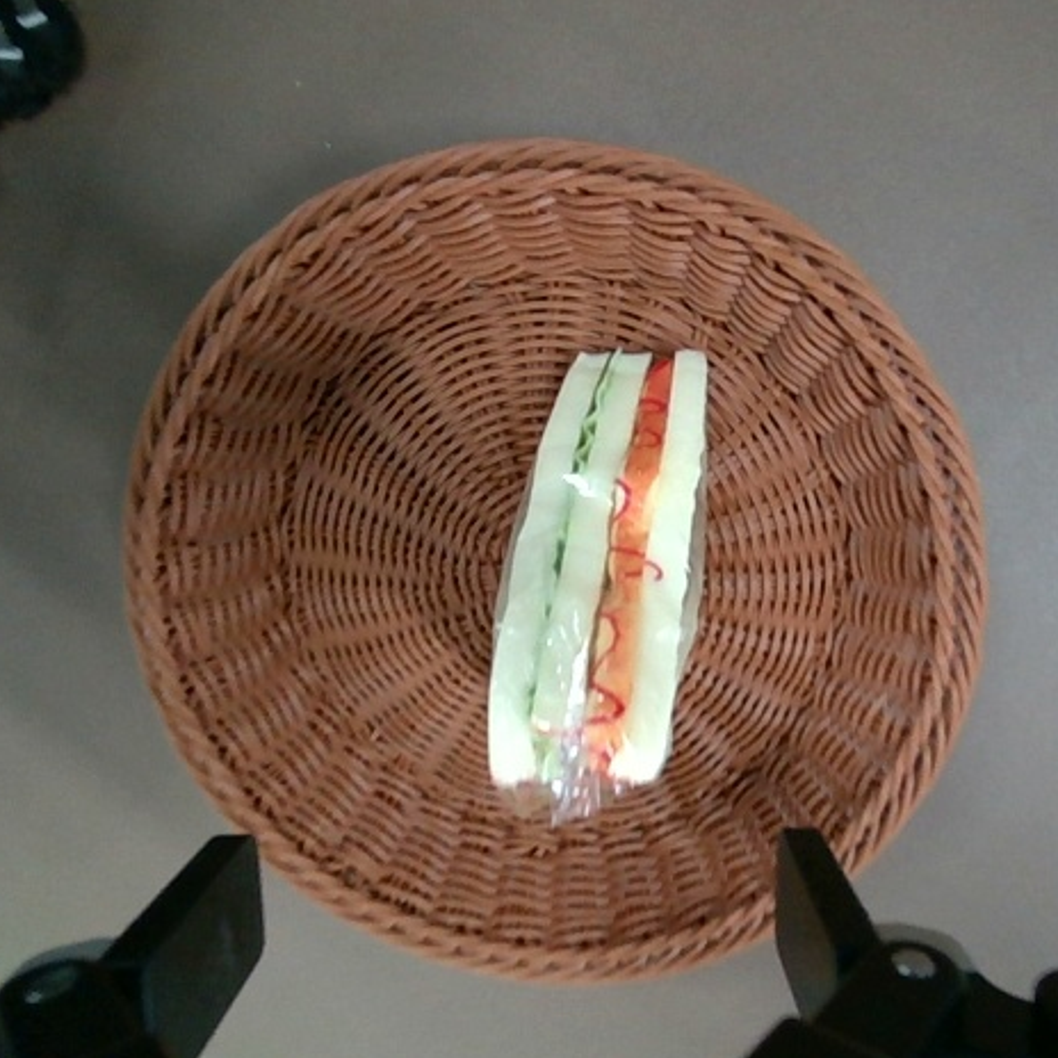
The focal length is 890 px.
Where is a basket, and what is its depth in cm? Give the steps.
Location: (354, 395)
Opposite edges: (126, 560), (983, 560)
Span in pixels = 983 - 126 = 857 px
Actual span: about 28.9 cm
Depth = focal length * actual span / span in pixels = 890 * 28.9 / 857 = 30.0 cm
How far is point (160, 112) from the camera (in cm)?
32.4
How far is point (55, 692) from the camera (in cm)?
37.9
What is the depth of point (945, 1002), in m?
0.099
